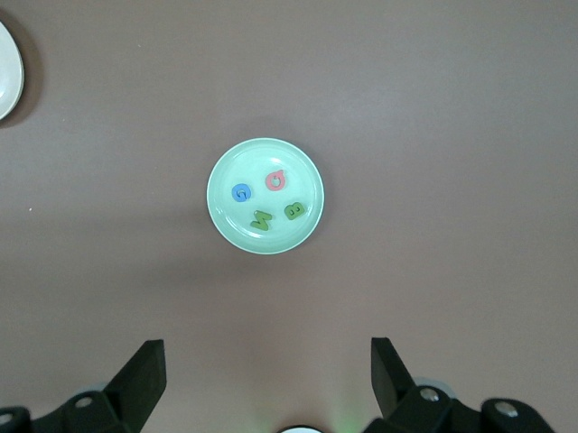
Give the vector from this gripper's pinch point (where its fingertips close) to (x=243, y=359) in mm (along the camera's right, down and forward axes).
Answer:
(-81, 214, 510)

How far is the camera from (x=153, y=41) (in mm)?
572

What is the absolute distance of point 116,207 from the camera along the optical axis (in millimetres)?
626

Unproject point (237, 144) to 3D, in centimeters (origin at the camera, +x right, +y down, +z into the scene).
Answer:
(-8.9, -12.1, 57.7)

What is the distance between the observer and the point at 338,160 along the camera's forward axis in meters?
0.600

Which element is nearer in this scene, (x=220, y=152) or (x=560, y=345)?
(x=220, y=152)

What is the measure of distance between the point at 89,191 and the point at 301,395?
55.4cm

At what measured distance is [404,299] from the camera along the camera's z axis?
643mm

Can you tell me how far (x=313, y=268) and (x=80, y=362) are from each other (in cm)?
50.0

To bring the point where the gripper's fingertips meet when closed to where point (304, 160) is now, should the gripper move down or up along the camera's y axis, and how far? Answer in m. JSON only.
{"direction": "up", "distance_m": 0.157}

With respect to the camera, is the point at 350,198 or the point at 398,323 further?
the point at 398,323

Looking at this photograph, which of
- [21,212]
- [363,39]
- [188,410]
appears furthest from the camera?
[188,410]

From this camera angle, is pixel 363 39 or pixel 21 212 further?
pixel 21 212

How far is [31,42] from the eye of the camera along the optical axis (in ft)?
1.895

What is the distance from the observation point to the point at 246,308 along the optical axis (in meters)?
0.654

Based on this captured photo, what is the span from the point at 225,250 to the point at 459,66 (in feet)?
1.654

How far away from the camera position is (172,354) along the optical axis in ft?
2.219

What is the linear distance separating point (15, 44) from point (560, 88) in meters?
0.900

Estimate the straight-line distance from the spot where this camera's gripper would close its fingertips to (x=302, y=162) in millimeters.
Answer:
458

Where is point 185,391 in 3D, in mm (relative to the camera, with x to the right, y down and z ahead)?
(-210, 347, 691)

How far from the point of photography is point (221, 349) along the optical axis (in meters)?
0.671

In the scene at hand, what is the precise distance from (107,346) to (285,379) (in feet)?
1.159

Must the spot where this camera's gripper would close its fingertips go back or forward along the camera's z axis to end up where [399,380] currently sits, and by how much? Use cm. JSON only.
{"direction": "back", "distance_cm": 5.0}

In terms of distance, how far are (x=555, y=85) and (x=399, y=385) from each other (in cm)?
66.4

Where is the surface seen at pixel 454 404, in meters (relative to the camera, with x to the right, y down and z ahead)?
(0.049, 0.056, 0.103)

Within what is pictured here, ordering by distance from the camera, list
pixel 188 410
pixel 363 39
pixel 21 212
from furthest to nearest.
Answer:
1. pixel 188 410
2. pixel 21 212
3. pixel 363 39

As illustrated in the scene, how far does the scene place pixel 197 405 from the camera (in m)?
0.695
